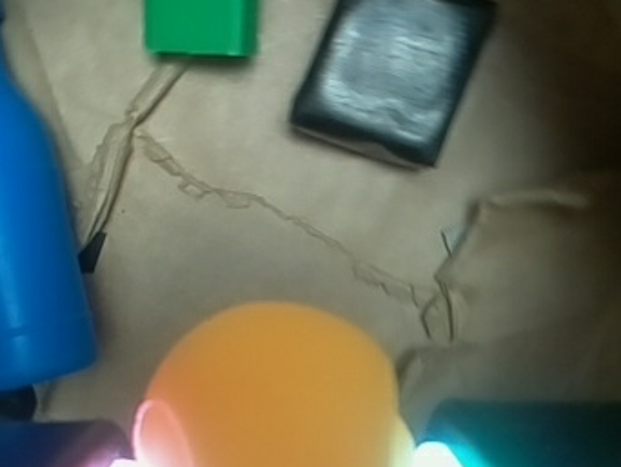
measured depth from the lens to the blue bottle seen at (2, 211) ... 144mm
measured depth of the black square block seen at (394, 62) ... 157mm
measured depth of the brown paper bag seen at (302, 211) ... 184mm
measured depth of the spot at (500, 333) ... 189mm
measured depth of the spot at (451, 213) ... 187mm
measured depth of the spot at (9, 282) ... 144mm
